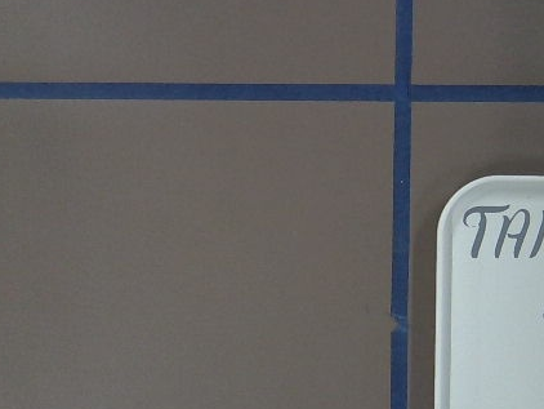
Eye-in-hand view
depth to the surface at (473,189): 340 mm
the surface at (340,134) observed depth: 353 mm
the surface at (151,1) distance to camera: 361 mm
